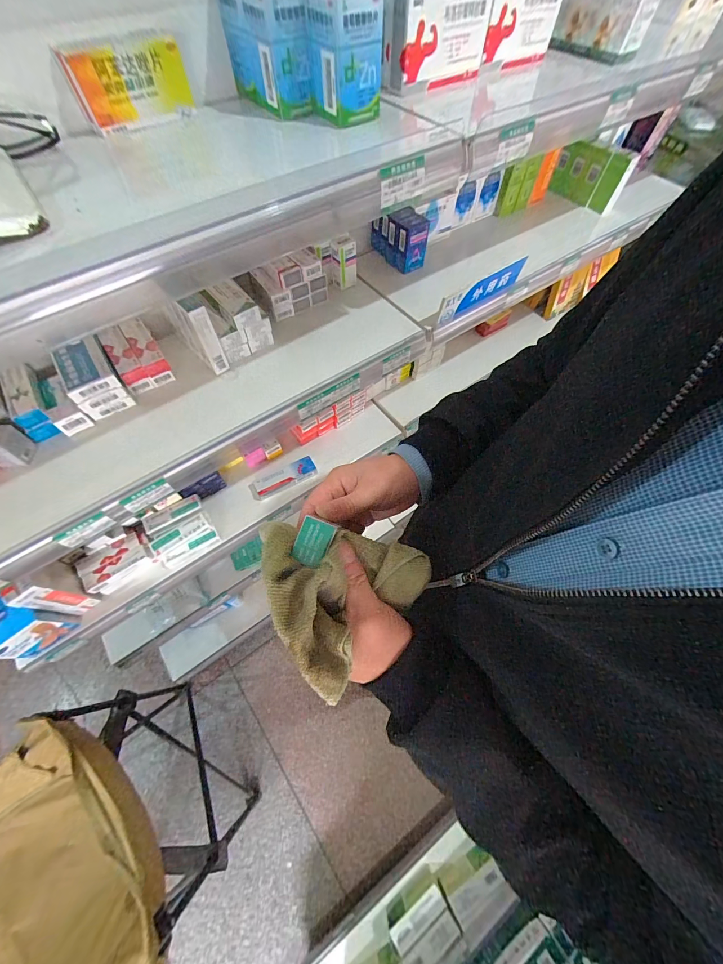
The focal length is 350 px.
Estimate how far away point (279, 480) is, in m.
0.773
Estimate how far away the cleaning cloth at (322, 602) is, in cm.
25.7
